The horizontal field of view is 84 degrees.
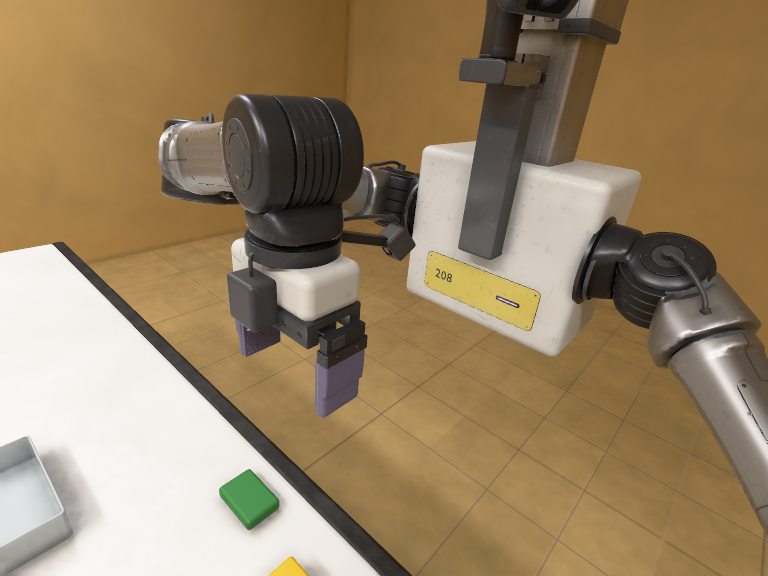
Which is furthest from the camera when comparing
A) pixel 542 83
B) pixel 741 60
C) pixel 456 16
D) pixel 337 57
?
pixel 337 57

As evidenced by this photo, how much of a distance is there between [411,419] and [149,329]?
4.422 feet

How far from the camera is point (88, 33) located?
2.79m

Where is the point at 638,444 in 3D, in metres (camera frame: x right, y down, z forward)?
(1.243, 0.764, 2.067)

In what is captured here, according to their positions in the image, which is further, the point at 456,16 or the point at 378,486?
the point at 456,16

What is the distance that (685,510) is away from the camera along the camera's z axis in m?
1.76

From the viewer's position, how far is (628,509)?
173.8 cm

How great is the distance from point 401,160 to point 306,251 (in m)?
4.24

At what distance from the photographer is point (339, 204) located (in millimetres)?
301

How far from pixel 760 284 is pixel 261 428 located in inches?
123.20

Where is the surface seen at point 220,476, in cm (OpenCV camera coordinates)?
(-28.5, 32.8, 73.8)

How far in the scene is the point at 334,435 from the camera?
195.8cm

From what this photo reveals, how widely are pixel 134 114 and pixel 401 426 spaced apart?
9.770 feet

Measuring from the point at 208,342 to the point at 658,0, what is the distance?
3469mm

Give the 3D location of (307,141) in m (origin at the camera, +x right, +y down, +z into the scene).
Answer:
(-0.045, -0.087, 0.252)

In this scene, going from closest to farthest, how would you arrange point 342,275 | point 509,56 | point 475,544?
point 342,275
point 509,56
point 475,544

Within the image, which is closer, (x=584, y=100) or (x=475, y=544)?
(x=584, y=100)

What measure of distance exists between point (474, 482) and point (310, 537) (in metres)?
1.32

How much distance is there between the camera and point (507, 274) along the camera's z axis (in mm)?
658

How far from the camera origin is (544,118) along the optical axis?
58.9 centimetres

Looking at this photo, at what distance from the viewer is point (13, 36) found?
2543mm

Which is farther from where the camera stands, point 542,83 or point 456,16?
point 456,16

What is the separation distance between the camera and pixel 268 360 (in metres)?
2.41
